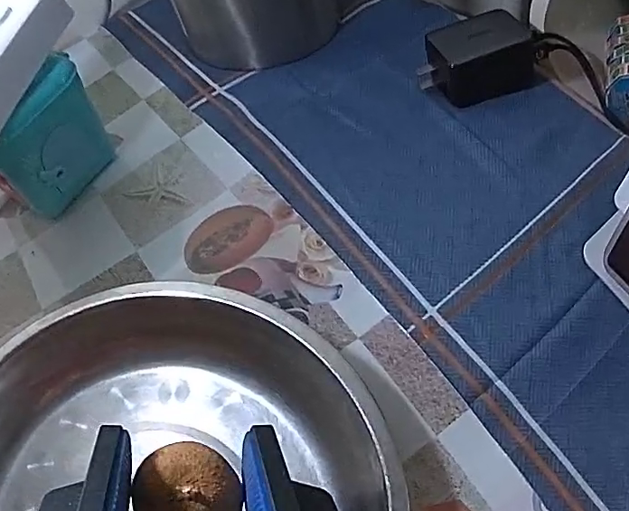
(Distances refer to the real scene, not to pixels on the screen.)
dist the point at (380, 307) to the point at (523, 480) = 0.110 metres
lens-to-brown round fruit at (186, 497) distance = 0.103 metres
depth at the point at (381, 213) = 0.307 metres
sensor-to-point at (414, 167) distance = 0.322 metres
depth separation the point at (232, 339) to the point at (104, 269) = 0.052 metres
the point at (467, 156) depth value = 0.323 metres
